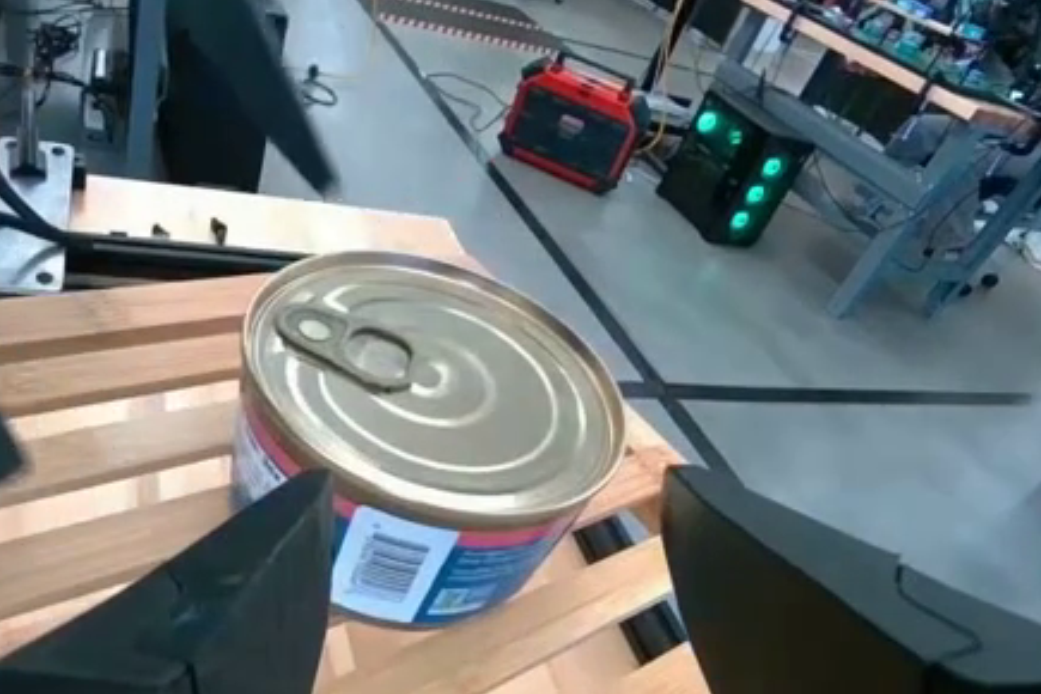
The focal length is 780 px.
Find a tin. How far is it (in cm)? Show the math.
Position in the image: (431, 441)
Endpoints: (251, 303), (549, 551)
Apparent span = sqrt((549 - 251)**2 + (551 - 303)**2) = 388 px
True span ~ 8.0 cm
Distance = focal length * true span / apparent span = 780 * 8.0 / 388 = 16.1 cm
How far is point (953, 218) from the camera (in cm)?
311.1
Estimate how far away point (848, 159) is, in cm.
297.8
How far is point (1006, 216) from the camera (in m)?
3.087
